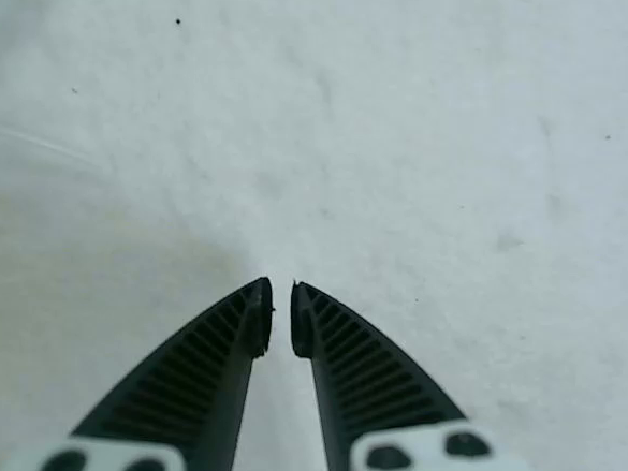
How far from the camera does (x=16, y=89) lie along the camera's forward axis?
0.509 ft

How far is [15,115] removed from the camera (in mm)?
156

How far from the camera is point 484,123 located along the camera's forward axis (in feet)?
0.61

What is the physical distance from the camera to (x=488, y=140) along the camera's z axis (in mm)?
187

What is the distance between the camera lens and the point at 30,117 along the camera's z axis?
6.18 inches

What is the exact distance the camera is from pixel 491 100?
18.5 cm
